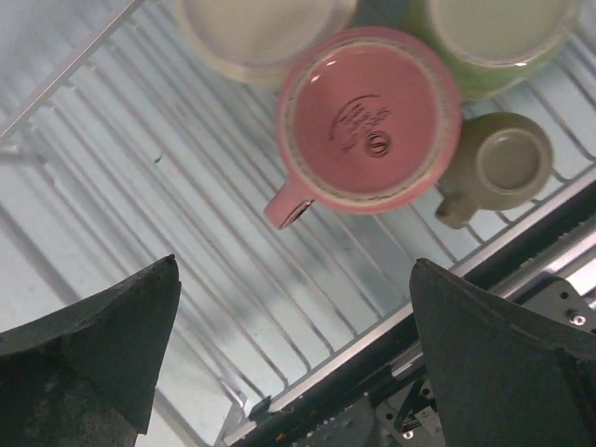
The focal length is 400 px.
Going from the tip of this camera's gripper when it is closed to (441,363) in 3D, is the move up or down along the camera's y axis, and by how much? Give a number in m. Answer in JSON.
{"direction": "down", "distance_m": 0.024}

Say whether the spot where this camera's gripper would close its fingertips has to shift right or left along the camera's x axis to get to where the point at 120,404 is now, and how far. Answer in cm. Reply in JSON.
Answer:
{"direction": "left", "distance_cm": 4.3}

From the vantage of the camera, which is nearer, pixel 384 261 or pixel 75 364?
pixel 75 364

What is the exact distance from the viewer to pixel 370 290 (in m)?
0.354

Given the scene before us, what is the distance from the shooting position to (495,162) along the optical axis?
238mm

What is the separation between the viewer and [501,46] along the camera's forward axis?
19.8 centimetres

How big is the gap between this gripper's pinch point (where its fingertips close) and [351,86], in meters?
0.090

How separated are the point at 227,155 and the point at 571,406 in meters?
0.322

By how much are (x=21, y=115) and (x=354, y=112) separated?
0.862ft

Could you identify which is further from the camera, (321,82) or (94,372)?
(321,82)

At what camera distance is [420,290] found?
0.457ft

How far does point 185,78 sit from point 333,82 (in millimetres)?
212

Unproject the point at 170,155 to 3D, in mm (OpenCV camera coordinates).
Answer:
(-114, -61, 360)

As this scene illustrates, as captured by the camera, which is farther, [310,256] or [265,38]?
[310,256]

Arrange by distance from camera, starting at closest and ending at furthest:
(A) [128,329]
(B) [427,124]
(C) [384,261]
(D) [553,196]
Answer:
1. (A) [128,329]
2. (B) [427,124]
3. (D) [553,196]
4. (C) [384,261]

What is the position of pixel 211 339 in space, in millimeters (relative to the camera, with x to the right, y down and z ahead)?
(-81, 109, 377)

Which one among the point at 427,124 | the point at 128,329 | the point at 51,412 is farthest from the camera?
the point at 427,124

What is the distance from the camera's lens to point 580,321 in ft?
1.077

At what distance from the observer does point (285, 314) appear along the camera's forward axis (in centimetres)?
36.5

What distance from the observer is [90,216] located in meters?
0.376

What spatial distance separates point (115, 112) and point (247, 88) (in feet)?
0.406

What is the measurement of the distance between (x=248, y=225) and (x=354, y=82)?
0.662ft

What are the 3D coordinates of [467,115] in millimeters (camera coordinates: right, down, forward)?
(139, -88, 327)

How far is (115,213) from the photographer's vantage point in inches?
14.66

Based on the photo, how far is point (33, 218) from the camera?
38.3 cm

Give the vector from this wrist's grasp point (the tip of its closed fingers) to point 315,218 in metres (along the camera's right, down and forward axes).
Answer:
(0.016, -0.021, 0.202)

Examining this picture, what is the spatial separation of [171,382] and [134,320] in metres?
0.316
